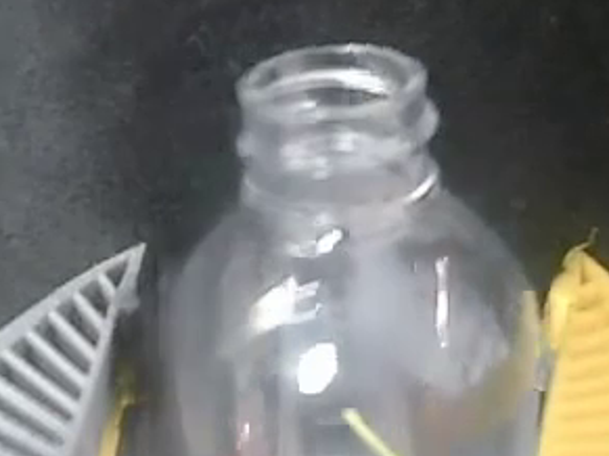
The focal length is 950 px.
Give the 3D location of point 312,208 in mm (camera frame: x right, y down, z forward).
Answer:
(1, -2, 104)

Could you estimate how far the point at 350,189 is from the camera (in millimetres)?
104

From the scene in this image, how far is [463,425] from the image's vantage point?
10.4 cm

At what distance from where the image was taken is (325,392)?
10.2 centimetres

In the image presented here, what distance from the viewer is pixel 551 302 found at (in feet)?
0.409

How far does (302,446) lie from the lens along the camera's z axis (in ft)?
0.334

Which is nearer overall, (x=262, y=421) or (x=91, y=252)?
(x=262, y=421)

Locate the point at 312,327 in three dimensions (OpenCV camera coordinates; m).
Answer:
(0.001, 0.010, 0.102)

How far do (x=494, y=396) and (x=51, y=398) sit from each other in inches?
1.87

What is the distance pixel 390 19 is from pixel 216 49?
0.021 m

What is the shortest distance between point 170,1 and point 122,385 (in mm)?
45

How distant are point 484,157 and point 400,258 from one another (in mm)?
24

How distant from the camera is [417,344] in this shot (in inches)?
4.09

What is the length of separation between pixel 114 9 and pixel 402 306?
4.8cm

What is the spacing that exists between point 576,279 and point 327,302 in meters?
0.041

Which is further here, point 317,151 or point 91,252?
point 91,252

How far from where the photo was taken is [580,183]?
12.3 centimetres

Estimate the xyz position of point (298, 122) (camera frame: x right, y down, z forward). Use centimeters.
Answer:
(-0.1, -1.1, 10.3)

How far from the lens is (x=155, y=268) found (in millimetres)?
127

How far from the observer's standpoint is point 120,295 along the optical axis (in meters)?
0.114
